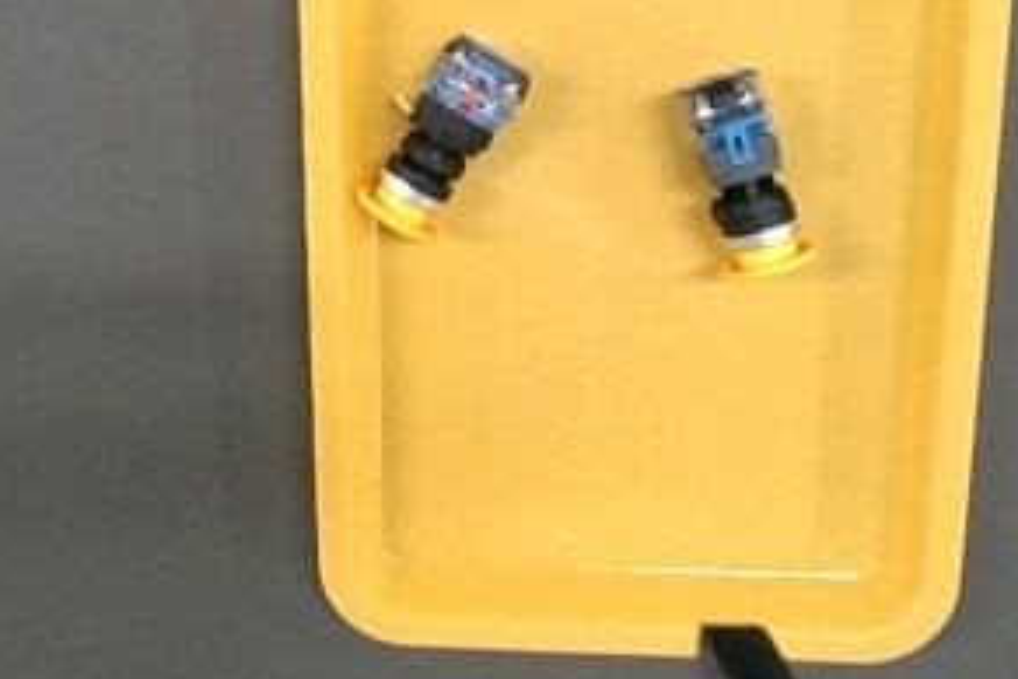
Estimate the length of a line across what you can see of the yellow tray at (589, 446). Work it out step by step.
Physical size ≈ 26.6 cm
Edge pixels: (309, 252), (988, 252)
Apparent size = 988 − 309 = 679 px
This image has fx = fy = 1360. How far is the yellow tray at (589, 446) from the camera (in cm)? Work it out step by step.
Depth = focal length × physical size / apparent size = 1360 × 26.6 / 679 = 53.3 cm
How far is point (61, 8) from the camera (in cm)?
57.1
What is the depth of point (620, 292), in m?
0.570
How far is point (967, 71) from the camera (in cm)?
50.6
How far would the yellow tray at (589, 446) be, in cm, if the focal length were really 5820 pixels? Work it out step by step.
Depth = focal length × physical size / apparent size = 5820 × 26.6 / 679 = 228.0 cm
